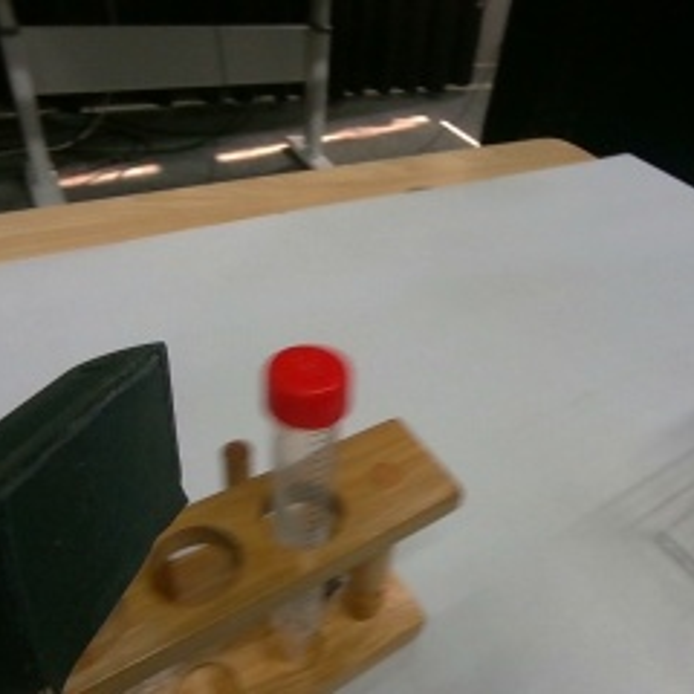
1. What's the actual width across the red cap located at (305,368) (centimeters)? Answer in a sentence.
It measures about 1.8cm.
